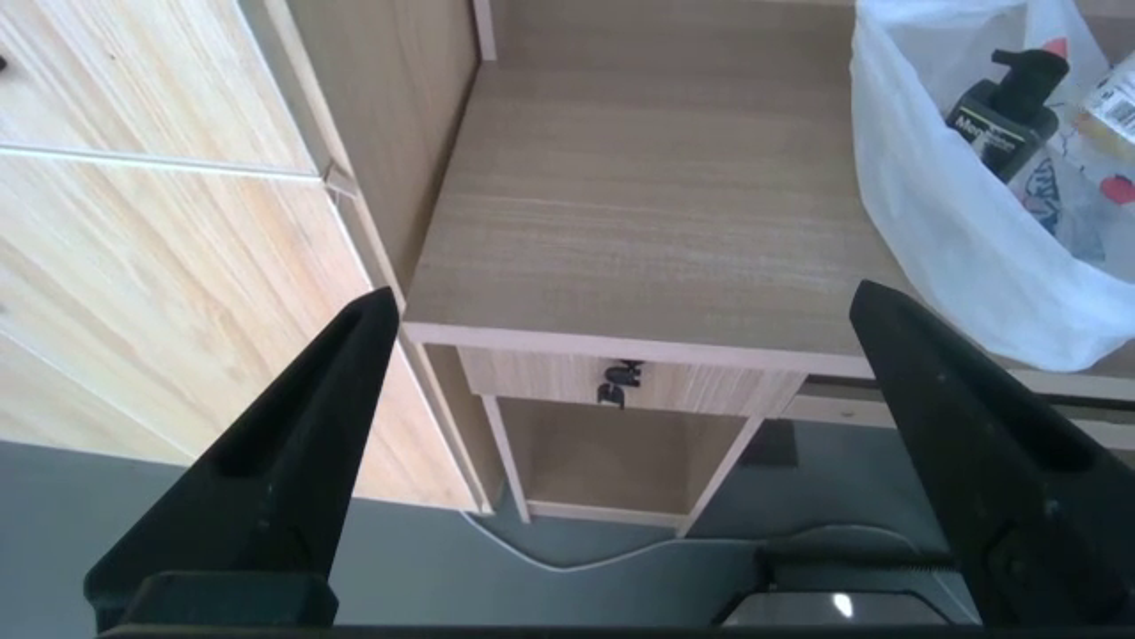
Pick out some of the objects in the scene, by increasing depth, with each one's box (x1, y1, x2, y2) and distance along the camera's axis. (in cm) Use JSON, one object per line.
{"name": "white plastic bag", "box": [851, 0, 1135, 371], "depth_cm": 39.1}
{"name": "wooden cabinet", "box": [0, 0, 504, 511], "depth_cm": 39.7}
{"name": "wooden cabinet", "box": [404, 0, 1135, 532], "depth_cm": 48.5}

